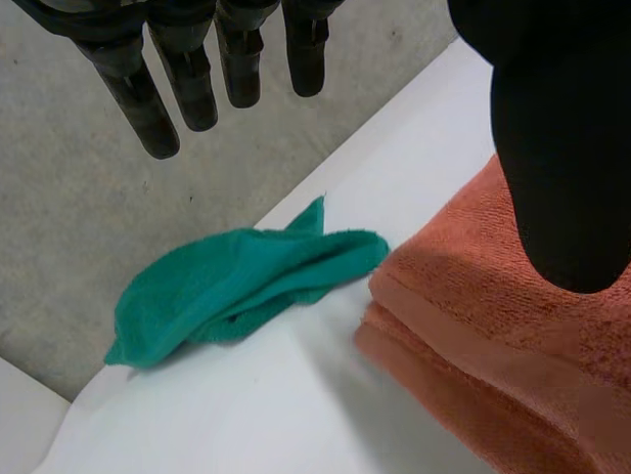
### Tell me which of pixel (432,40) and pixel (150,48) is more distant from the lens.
Pixel (432,40).

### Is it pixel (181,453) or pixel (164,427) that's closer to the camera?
Pixel (181,453).

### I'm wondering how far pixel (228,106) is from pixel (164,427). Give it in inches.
17.9 inches.

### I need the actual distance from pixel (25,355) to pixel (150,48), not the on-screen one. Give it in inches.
19.3 inches.

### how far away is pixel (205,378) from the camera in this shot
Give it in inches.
13.4 inches.

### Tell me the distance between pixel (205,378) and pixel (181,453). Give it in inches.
2.7 inches.

